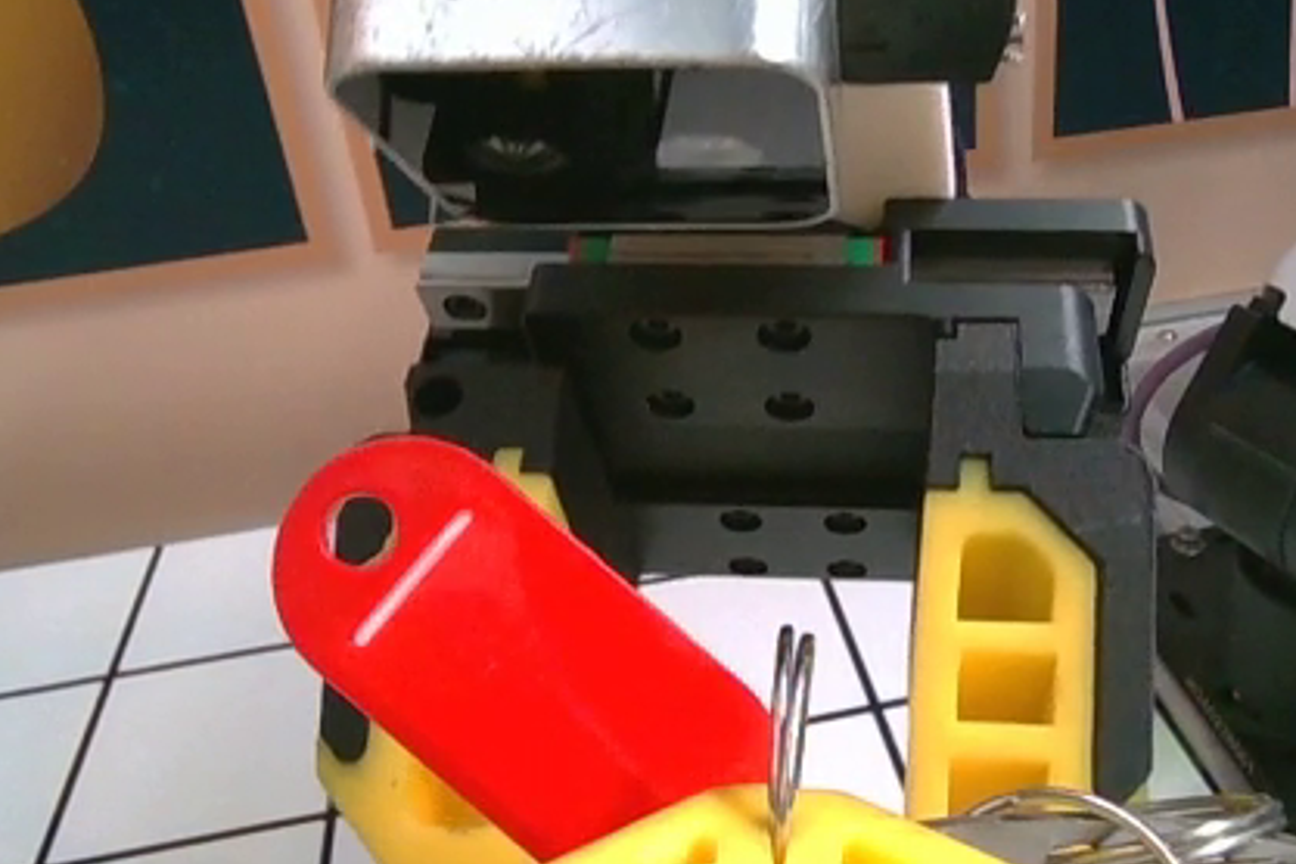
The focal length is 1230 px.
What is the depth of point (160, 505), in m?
0.658
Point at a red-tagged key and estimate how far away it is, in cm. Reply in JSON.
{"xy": [517, 666], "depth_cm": 11.2}
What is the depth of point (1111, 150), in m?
0.673
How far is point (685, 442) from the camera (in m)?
0.172
